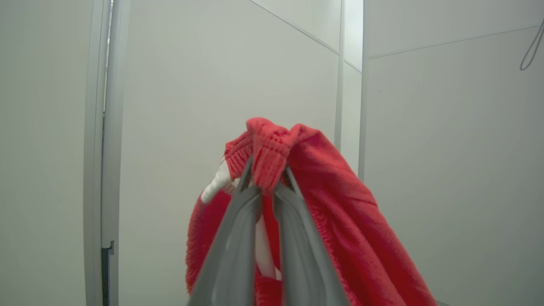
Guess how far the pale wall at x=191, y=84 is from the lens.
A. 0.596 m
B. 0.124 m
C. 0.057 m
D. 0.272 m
A
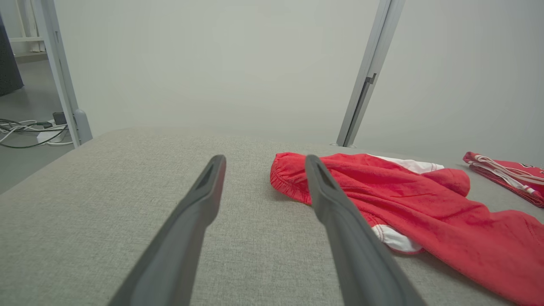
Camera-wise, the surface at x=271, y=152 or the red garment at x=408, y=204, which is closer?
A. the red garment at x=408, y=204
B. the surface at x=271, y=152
A
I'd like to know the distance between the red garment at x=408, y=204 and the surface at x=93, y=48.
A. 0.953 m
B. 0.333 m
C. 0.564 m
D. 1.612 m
A
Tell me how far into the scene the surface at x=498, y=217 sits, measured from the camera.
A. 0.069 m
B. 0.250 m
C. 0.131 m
B
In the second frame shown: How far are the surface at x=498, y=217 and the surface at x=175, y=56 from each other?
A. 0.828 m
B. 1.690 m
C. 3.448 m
A
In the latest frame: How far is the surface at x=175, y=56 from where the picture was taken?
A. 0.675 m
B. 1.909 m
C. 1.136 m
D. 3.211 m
A
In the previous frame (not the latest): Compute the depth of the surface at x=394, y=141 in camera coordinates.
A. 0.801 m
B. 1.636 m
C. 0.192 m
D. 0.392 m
A
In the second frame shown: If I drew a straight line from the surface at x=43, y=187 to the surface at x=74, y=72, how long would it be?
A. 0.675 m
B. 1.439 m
A
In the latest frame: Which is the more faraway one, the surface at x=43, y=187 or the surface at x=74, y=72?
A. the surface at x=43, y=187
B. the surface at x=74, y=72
B
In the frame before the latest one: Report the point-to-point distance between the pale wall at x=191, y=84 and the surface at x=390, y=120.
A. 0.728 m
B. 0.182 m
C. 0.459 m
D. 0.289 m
A
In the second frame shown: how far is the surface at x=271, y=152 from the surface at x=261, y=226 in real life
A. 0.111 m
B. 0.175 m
B
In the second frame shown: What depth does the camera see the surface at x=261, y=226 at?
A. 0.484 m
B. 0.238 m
B
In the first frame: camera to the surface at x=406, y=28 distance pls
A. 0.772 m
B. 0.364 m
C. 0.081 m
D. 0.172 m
A
